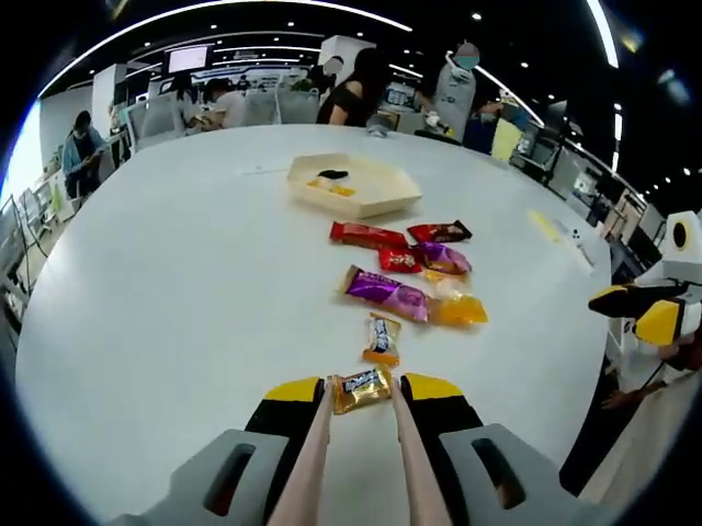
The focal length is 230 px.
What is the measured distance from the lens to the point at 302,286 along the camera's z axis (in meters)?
0.20

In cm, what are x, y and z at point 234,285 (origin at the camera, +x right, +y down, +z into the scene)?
(-10.9, 1.4, 18.4)

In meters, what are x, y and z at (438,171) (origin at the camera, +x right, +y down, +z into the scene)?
(0.221, -0.270, 0.573)

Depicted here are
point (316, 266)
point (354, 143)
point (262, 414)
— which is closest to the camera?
point (262, 414)

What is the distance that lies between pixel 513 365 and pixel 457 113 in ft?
5.05

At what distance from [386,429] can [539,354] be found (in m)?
0.18

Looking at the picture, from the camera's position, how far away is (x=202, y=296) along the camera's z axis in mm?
168

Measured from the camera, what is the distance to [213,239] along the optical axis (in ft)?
0.73

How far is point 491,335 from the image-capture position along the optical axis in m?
0.19

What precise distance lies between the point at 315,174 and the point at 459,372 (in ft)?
1.17

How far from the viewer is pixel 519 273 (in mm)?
281

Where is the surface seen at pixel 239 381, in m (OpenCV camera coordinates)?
(-0.078, 0.075, 0.127)

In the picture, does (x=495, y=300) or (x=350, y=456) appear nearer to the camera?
(x=350, y=456)

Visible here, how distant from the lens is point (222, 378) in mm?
125

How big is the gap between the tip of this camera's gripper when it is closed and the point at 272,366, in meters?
0.06

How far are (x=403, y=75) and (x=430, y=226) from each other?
583.0 cm

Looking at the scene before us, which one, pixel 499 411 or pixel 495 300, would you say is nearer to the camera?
pixel 499 411

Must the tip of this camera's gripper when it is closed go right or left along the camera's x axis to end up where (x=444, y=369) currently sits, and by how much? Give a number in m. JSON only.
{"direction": "right", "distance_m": 0.070}

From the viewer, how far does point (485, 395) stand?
145 millimetres

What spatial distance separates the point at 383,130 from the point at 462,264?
0.79 meters

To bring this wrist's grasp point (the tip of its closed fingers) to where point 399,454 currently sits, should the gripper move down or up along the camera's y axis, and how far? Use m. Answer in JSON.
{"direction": "down", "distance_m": 0.065}

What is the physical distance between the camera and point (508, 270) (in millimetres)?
280

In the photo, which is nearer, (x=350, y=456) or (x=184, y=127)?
(x=350, y=456)

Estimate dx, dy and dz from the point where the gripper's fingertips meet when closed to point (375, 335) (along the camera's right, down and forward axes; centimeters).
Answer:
(1.6, -0.2, 4.1)

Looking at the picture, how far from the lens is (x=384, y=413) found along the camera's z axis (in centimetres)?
13.0

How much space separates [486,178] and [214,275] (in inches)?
33.43

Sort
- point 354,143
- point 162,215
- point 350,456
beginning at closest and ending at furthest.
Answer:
point 350,456 → point 162,215 → point 354,143
